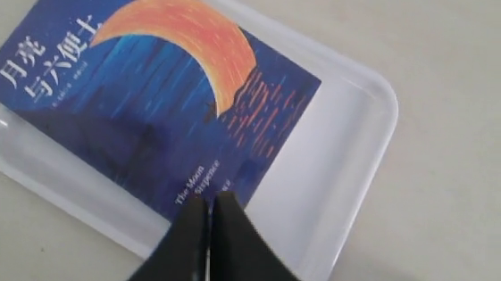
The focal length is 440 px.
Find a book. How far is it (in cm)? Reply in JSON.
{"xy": [121, 64], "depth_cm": 31.4}
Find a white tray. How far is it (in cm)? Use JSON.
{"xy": [303, 207], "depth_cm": 31.5}
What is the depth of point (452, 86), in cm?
33.6
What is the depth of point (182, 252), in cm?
8.5
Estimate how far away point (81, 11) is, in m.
0.321
